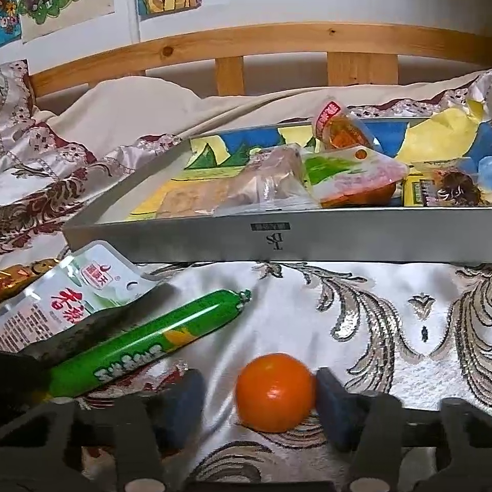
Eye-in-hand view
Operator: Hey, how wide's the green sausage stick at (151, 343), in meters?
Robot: 0.019 m
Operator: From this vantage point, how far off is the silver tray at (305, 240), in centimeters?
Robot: 22.4 cm
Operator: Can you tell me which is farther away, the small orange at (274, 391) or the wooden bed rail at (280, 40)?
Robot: the wooden bed rail
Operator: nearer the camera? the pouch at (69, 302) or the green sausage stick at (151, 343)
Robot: the green sausage stick
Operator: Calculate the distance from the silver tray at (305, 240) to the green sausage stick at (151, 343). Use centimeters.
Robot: 10.5 cm
